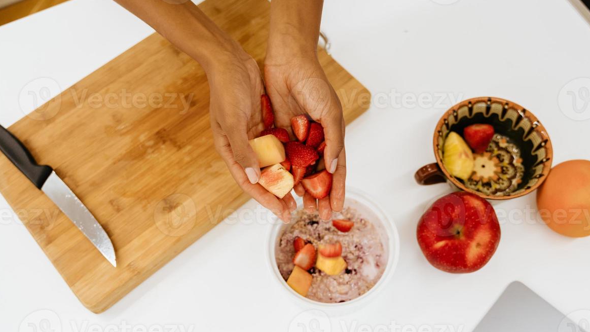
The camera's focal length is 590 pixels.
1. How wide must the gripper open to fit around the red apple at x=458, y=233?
85 mm or so.
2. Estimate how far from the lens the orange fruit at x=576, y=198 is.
The camera is 629 mm from the orange fruit at x=576, y=198.
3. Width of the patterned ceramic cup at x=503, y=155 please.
133 mm or so.
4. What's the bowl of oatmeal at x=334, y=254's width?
139 mm
